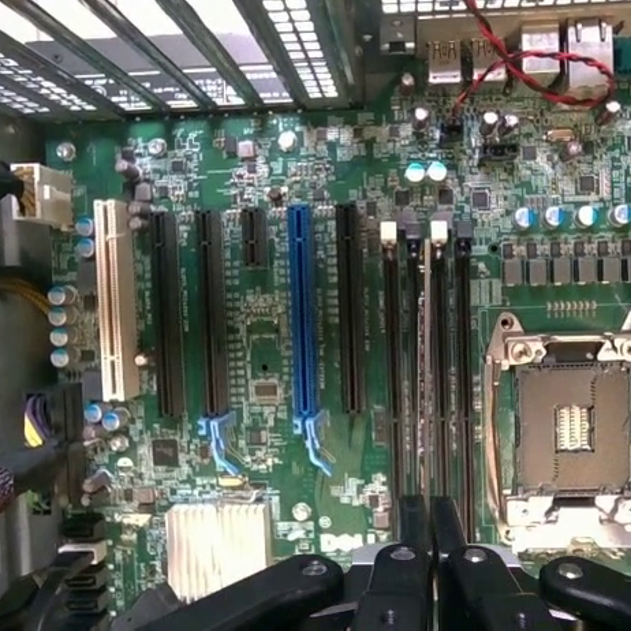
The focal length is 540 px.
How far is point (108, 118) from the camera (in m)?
0.237
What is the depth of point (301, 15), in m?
0.154
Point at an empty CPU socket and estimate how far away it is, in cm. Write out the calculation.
Position in the image: (575, 433)
Opposite edges: (574, 335), (574, 537)
Size in the image = 537 - 335 = 202 px
Actual size ≈ 8.7 cm
Distance from the camera = focal length × actual size / size in the image = 540 × 8.7 / 202 = 23.3 cm
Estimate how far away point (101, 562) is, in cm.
24.5
